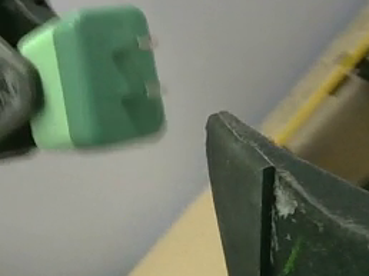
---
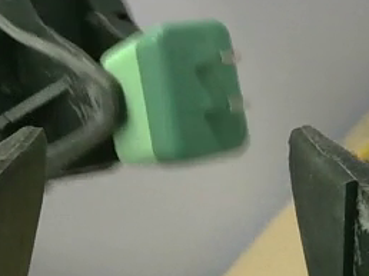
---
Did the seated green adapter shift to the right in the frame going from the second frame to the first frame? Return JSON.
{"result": "no"}
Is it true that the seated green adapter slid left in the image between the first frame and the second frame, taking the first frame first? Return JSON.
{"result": "no"}
